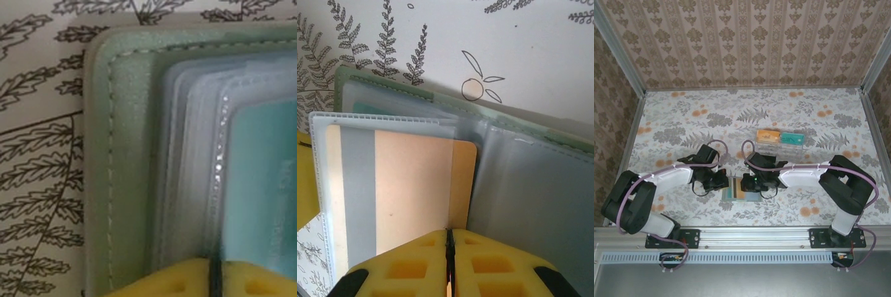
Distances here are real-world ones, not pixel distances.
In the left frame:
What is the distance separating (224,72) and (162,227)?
2.9 centimetres

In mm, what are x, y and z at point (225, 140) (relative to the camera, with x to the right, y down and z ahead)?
(13, -1, 84)

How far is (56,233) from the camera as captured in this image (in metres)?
0.09

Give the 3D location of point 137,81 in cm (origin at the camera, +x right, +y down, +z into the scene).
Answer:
(-0.2, -1.0, 8.0)

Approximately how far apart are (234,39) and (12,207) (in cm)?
4.5

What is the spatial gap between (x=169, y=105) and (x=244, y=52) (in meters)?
0.02

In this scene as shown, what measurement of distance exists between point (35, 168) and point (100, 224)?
0.01 meters

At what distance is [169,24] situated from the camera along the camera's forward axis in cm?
8.1

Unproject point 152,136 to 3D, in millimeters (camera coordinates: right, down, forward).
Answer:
(1, -2, 85)

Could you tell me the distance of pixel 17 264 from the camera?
90 mm

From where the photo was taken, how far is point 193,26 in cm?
8.2

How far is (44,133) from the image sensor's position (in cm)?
8.0

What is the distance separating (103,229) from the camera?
0.09 m

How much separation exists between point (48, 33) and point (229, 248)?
0.05 metres

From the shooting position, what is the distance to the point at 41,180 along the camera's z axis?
8.4 cm

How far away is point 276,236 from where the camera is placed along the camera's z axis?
0.10 metres

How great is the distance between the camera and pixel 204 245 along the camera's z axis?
93 millimetres

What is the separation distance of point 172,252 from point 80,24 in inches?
1.66
